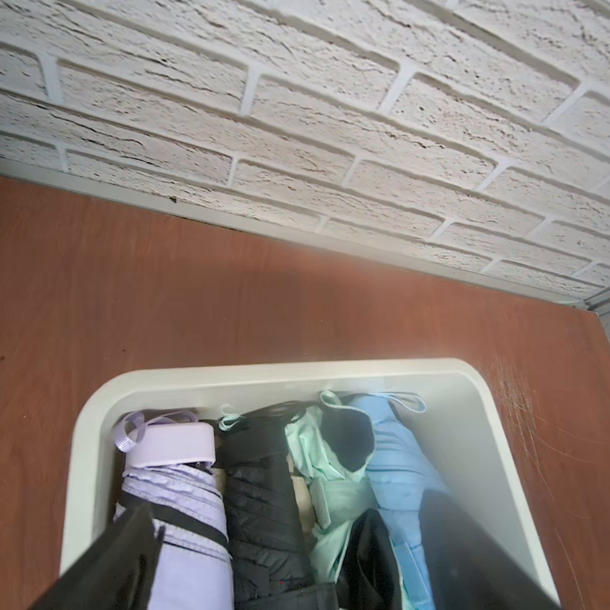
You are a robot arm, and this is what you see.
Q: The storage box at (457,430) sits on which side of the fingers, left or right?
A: right
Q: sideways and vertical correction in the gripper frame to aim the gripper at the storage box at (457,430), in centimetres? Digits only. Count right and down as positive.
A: 14.0, 13.3
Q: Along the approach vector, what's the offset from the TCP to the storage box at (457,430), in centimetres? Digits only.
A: 15.8
